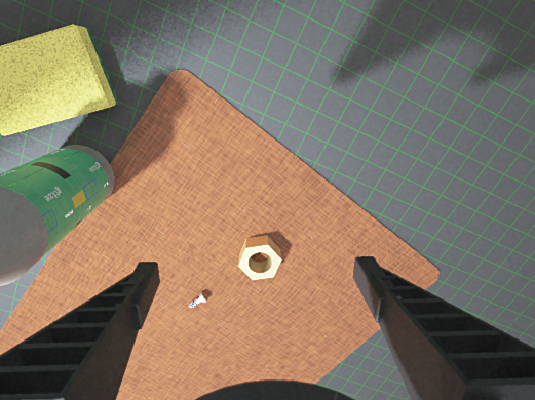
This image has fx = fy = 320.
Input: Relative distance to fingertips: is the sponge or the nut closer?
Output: nut
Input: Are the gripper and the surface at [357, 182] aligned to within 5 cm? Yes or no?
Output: no
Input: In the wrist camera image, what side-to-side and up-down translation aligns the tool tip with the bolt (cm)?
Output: 5.4 left / 15.1 down
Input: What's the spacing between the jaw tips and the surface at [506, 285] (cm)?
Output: 36.5
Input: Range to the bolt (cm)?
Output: 35.6
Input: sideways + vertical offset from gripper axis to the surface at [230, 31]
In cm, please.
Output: 1.6 left / 11.6 up
